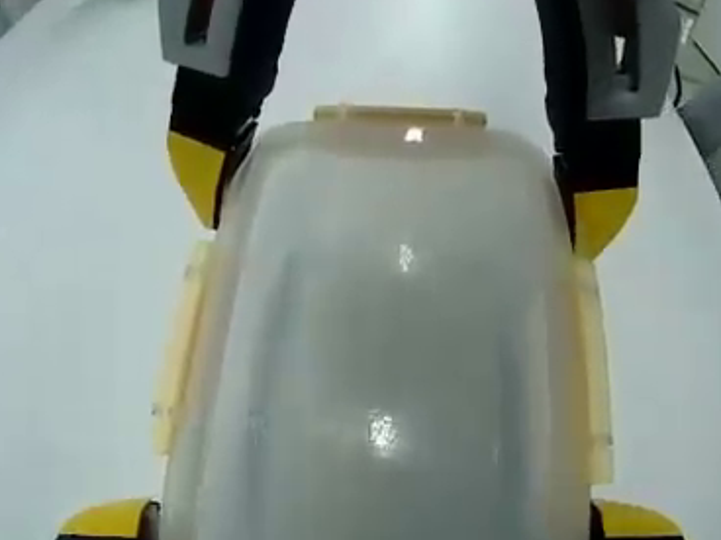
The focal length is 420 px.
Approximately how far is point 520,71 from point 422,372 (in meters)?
0.25

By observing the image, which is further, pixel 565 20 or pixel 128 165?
pixel 128 165

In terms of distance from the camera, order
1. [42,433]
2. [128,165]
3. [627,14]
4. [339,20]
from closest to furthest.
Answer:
[627,14], [42,433], [128,165], [339,20]

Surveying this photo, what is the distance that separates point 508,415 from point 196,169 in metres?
0.12

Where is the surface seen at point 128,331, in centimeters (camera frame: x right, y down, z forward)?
(-11.9, 2.8, 18.7)

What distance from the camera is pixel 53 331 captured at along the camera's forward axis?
7.55 inches

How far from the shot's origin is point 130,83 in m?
0.31

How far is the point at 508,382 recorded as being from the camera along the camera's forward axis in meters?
0.11

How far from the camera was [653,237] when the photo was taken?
192 millimetres

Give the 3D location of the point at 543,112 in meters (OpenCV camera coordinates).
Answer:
(0.119, -0.108, 0.243)

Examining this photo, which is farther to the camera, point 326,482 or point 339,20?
point 339,20

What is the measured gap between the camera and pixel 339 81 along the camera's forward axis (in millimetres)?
267

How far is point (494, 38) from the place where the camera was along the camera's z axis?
0.29 metres

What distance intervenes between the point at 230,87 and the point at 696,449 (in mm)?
237

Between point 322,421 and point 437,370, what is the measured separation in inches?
1.45

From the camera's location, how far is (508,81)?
0.26 meters

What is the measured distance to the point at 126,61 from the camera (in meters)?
0.33
